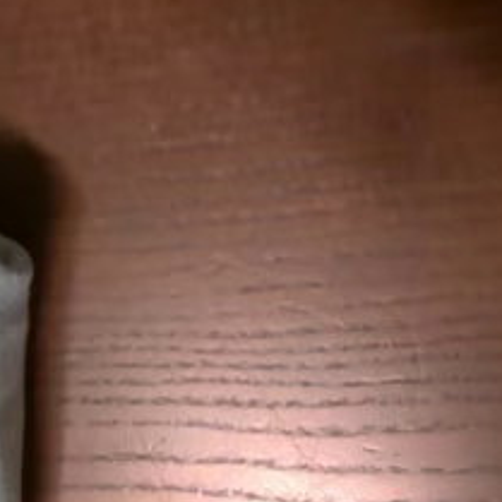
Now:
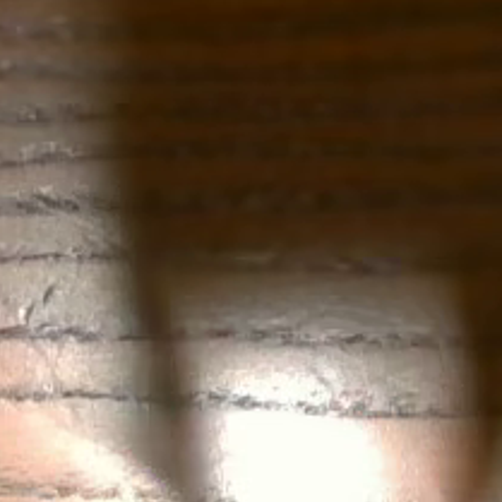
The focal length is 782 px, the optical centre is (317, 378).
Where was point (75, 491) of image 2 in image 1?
out of view
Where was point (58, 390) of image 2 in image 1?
[163, 486]
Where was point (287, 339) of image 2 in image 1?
[271, 466]
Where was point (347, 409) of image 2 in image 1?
out of view
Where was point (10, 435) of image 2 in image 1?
out of view
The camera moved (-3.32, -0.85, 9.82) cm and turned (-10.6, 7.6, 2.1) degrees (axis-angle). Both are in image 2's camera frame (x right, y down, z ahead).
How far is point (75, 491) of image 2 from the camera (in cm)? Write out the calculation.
Match in image 1: out of view, so can't triangulate
Estimated depth ≈ 10.3 cm
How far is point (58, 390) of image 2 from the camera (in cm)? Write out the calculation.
Match in image 1: (163, 486)
Lens distortion: small
Corrected for the turn = (163, 486) rotated by (10.6, -7.6, -2.1) degrees = (55, 349)
Shift in y = 349 − 390 = -41 px
Pixels from centre = 349 − 378 = -29 px
Depth = (focal length × move down − pixels from centre × move ahead) ÷ shift = (782 × (-0.85) − (-29) × 9.82) ÷ (-41) = (-664.7 − (-284.78)) ÷ (-41) = -379.92 ÷ (-41) = 9.3 cm
